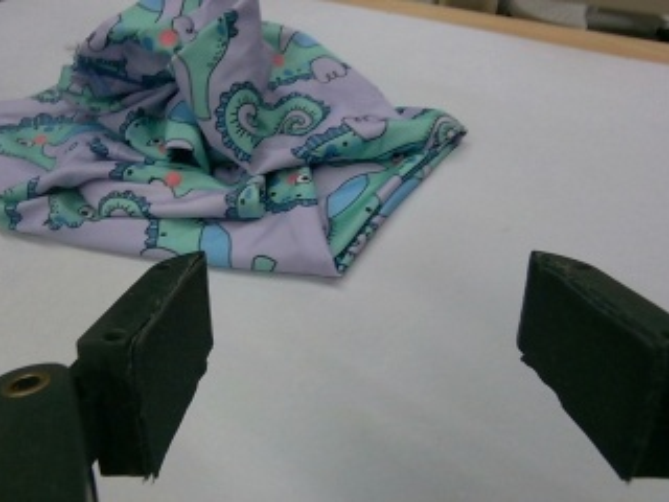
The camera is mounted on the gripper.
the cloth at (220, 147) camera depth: 23 cm
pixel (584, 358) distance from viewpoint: 8 cm
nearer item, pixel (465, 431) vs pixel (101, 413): pixel (101, 413)
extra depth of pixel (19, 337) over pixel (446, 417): 3 cm
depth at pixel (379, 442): 15 cm
